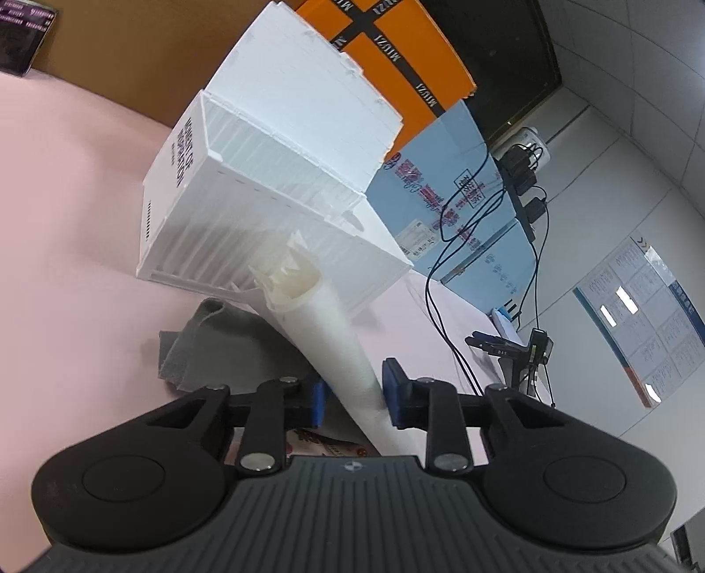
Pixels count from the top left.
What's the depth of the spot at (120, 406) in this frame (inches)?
I'd estimate 4.8 in.
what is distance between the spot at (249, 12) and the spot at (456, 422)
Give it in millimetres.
That's roughly 390 mm.
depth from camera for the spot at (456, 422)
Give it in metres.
It's 0.077 m away.
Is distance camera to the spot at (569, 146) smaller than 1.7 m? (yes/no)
no
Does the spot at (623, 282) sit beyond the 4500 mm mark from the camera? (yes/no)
no
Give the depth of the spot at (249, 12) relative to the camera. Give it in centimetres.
It's 24.5 cm away.
